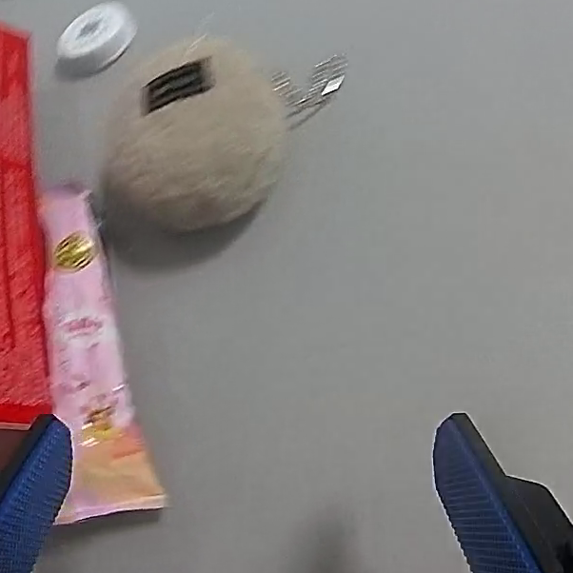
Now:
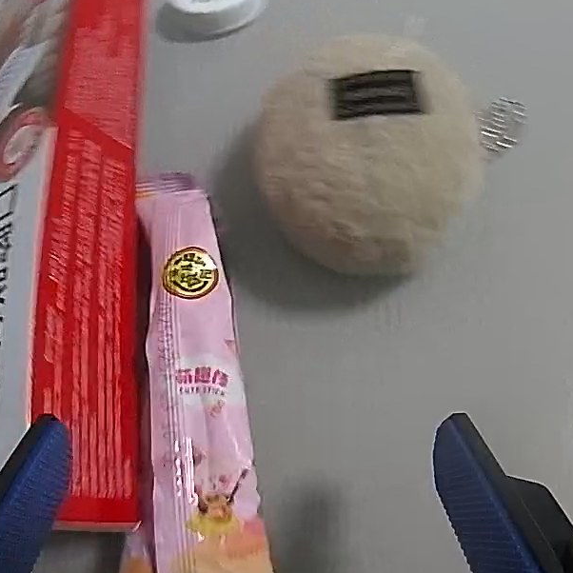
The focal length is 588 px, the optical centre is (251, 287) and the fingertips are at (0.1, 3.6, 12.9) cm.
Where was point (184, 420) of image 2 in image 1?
[72, 357]
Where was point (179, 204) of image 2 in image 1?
[67, 205]
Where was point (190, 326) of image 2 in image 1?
[74, 290]
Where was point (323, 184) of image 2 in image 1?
[141, 164]
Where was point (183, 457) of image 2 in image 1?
[73, 384]
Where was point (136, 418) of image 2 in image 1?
[43, 359]
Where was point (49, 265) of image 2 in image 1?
out of view
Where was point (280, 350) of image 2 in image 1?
[149, 300]
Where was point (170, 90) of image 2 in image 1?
[68, 120]
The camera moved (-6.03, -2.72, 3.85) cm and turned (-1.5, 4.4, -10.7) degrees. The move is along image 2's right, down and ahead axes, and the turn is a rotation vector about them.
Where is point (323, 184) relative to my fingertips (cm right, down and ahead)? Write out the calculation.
Match in image 1: (141, 164)
Lens distortion: small
Corrected for the turn = (141, 164) rotated by (1.5, -4.4, 10.7) degrees = (120, 123)
Shift in x = 120 − 323 = -203 px
Pixels from centre = 120 − 251 = -131 px
Depth = (focal length × move right − pixels from centre × move ahead) / shift = (588 × (-6.03) − (-131) × 3.85) / (-203) = (-3545.64 − (-504.35)) / (-203) = -3041.29 / (-203) = 15.0 cm
Right of the camera = (x − centre x) × depth / focal length = (323 − 251) × 15.0 / 588 = 1.8 cm
Down from the camera = (y − centre y) × depth / focal length = (184 − 287) × 15.0 / 588 = -2.6 cm
From the fingertips = (right, down, depth) − fingertips = (1.8, -2.6, 15.0) − (0.1, 3.6, 12.9) = (1.7, -6.2, 2.1) cm
If I closed now, would that point be between the fingertips? no
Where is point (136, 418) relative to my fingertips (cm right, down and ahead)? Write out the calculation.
Match in image 1: (43, 359)
Lens distortion: too large to triangulate
Depth by eye ≈ 14.0 cm
Right of the camera = (x − centre x) × depth / focal length = (136 − 251) × 14.0 / 588 = -2.7 cm
Down from the camera = (y − centre y) × depth / focal length = (418 − 287) × 14.0 / 588 = 3.1 cm
From the fingertips = (right, down, depth) − fingertips = (-2.7, 3.1, 14.0) − (0.1, 3.6, 12.9) = (-2.8, -0.5, 1.1) cm
If I closed now, would that point be between the fingertips? maybe
